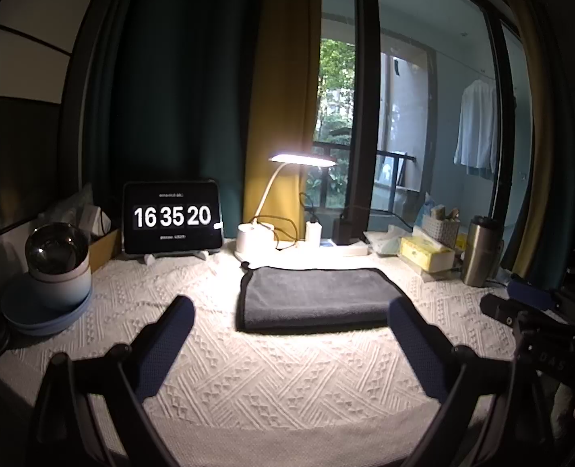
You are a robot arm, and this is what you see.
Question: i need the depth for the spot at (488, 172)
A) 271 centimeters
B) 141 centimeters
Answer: B

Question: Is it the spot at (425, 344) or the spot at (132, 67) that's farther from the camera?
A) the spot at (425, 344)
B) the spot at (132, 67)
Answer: B

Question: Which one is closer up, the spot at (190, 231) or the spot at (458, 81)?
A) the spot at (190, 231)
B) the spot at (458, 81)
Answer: A

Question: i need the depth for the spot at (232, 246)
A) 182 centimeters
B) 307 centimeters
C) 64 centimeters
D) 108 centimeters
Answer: C

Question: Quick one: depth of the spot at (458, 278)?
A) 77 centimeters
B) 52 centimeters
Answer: B

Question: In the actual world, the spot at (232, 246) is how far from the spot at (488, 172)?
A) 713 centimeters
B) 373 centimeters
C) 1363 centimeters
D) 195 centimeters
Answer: D

